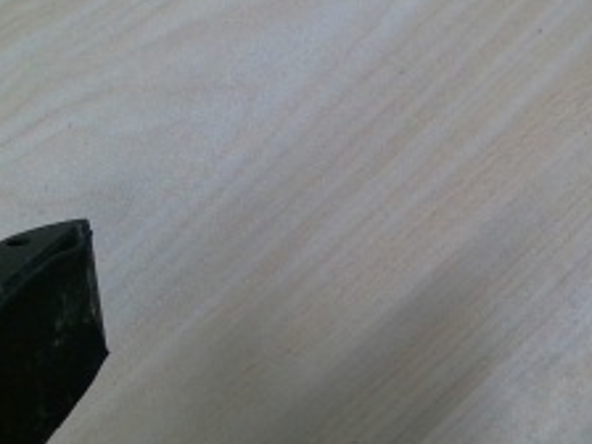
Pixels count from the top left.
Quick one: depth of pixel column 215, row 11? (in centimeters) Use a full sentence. Seen from the camera, pixel column 215, row 11 lies at a depth of 14.8 centimeters.
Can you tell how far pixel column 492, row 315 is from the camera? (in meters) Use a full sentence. The camera is separated from pixel column 492, row 315 by 0.131 meters.
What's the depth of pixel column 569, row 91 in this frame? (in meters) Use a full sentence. Relative to the camera, pixel column 569, row 91 sits at a depth of 0.145 meters.
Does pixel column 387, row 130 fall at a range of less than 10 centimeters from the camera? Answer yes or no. no
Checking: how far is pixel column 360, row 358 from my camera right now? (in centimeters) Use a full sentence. Pixel column 360, row 358 is at a depth of 12.9 centimeters.
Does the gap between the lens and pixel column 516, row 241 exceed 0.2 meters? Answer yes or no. no
